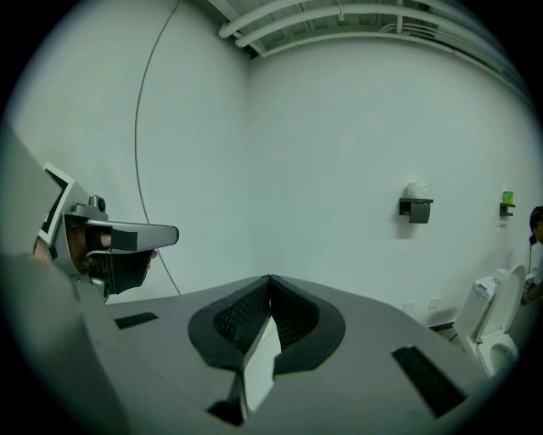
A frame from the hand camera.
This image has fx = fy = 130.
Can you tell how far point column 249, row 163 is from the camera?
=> Point column 249, row 163 sits about 98.4 centimetres away.
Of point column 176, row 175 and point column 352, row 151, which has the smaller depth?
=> Going with point column 176, row 175.
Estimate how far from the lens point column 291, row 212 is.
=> Around 87.8 centimetres.
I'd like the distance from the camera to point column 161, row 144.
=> The depth is 40.7 centimetres.
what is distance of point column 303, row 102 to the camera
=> It's about 74.2 centimetres away.
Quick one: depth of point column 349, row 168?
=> Its depth is about 68.5 centimetres.
